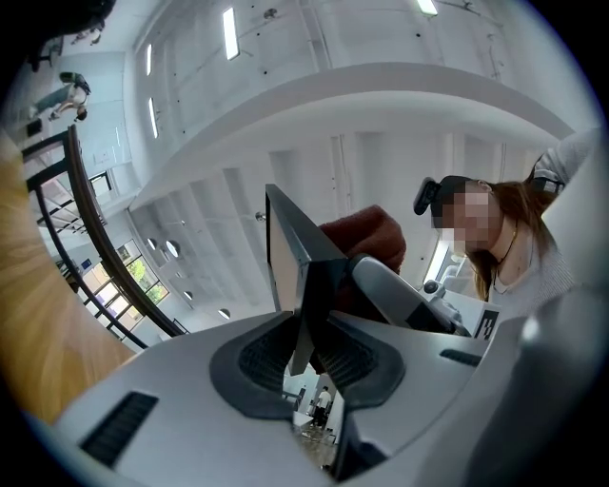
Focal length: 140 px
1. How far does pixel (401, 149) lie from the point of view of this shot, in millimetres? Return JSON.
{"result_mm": 1866}
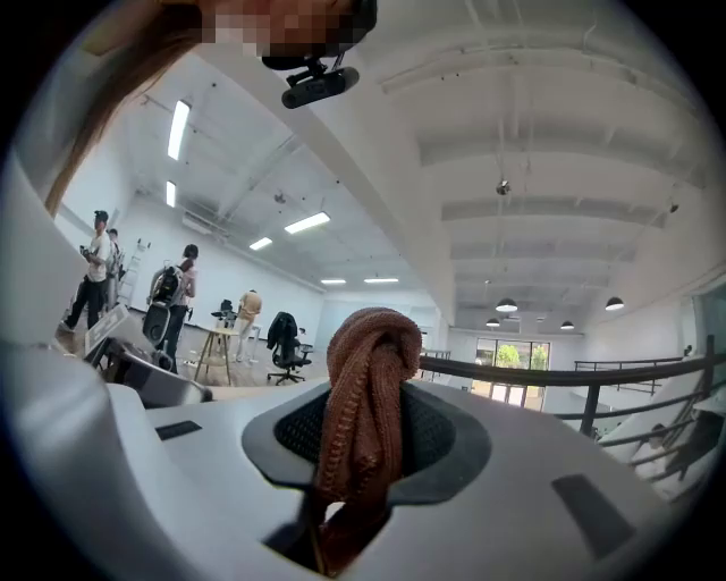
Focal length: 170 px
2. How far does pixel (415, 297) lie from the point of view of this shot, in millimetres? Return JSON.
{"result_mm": 6937}
